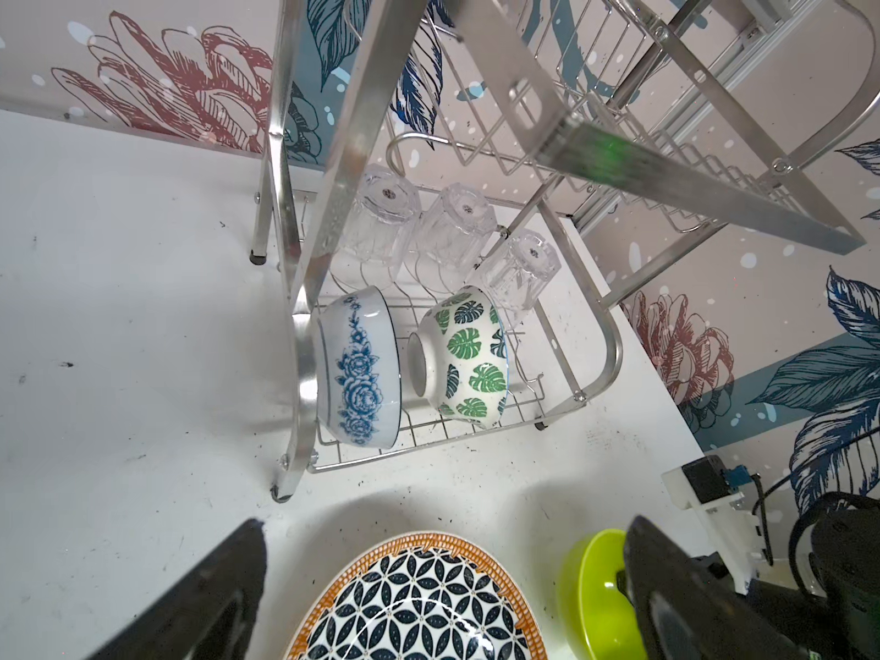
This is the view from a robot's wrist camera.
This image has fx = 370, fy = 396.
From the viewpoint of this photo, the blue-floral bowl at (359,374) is twenty-three centimetres away.
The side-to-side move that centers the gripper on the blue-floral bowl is five centimetres left.
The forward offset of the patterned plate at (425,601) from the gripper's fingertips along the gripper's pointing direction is eleven centimetres.
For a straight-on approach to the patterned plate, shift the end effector one centimetre left and twenty-three centimetres down.
